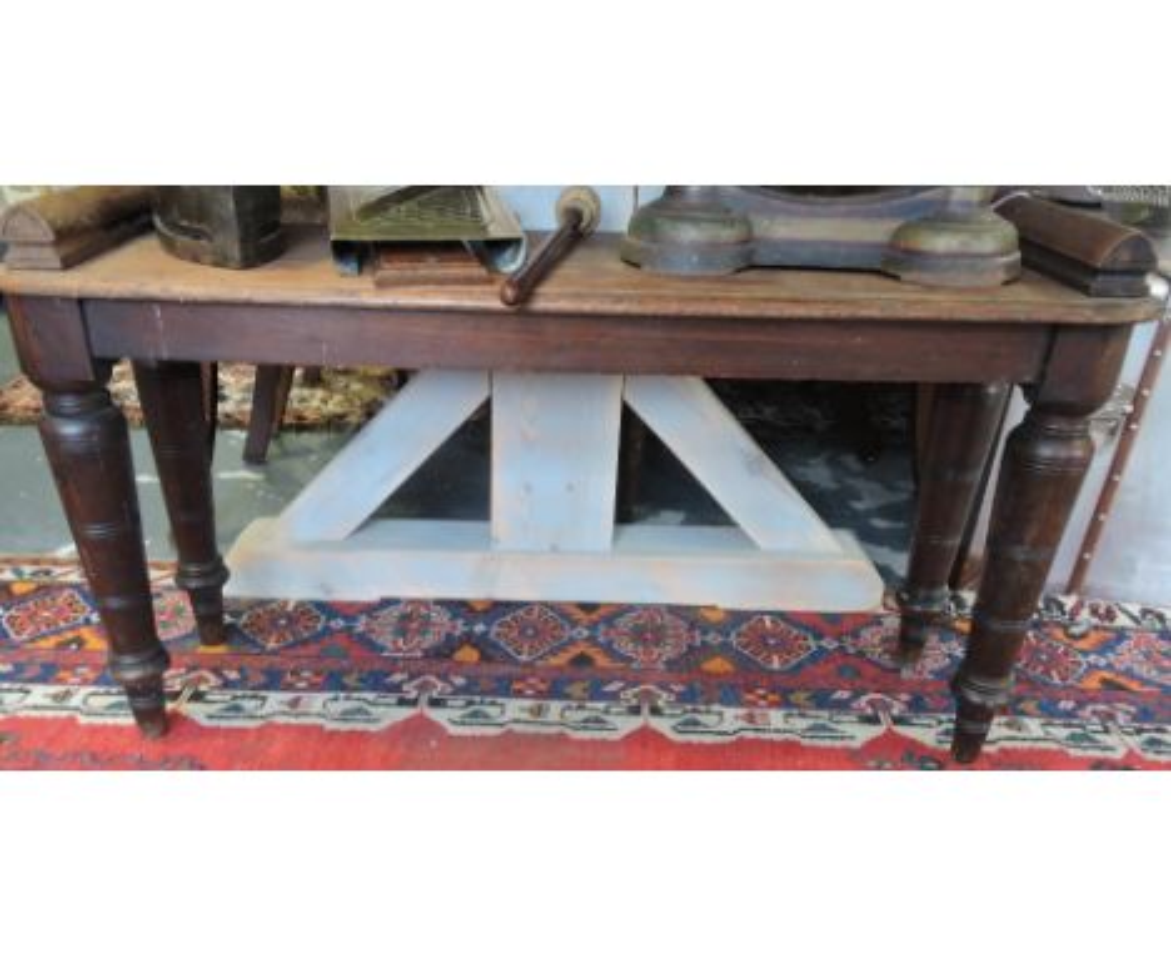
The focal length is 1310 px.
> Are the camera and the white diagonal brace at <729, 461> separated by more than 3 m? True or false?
false
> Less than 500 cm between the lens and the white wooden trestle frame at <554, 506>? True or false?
true
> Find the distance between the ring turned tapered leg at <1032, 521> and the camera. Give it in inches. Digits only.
57.0
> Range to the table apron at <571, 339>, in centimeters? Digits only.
134.2
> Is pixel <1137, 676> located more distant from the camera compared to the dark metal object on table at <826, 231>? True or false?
true
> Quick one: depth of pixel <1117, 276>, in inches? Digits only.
52.1
